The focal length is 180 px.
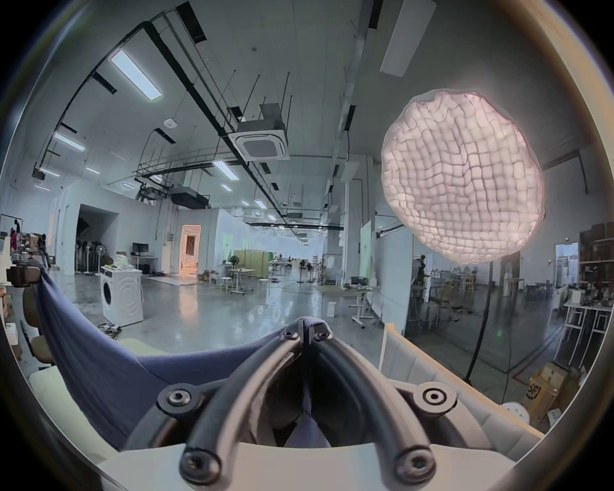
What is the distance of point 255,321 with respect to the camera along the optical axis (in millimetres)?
3239

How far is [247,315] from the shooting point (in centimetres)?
347.2

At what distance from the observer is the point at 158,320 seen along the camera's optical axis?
230.8 cm

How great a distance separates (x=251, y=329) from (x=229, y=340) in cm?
59.5

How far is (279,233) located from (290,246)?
2.023 ft

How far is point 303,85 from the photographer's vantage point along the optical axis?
218.1 cm

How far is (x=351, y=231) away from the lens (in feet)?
13.717

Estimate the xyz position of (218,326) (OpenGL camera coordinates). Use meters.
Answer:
(-1.549, -1.420, -2.748)

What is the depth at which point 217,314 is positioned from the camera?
332.2 centimetres

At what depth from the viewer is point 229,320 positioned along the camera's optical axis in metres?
3.121

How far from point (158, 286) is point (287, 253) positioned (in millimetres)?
4509

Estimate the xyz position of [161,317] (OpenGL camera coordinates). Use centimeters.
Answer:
(-267.8, -132.2, -245.7)

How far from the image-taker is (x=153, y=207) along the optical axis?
5513mm

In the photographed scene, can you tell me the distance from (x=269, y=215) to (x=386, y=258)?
4846 mm

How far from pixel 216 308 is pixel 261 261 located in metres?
2.608

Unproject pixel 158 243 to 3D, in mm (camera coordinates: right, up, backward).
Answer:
(-5781, 100, -5545)

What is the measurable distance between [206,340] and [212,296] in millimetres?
2511

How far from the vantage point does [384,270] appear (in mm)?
2725
